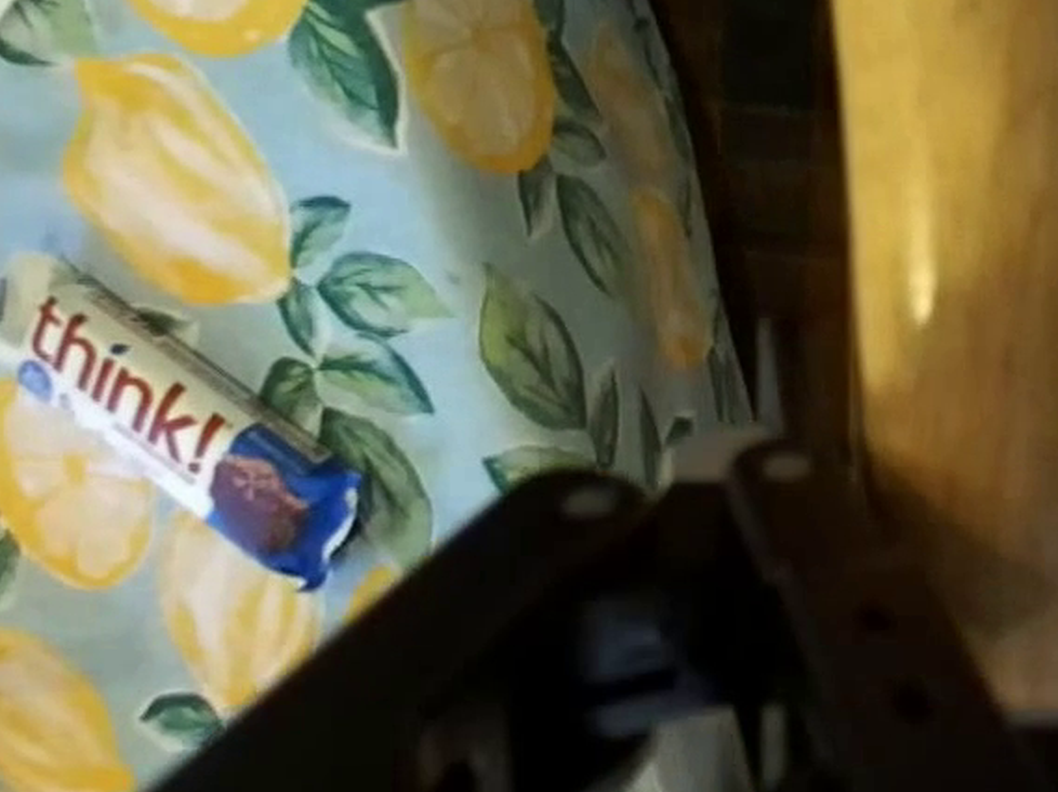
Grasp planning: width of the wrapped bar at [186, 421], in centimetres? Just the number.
3.7
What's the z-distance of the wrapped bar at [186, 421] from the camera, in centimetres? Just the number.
40.5
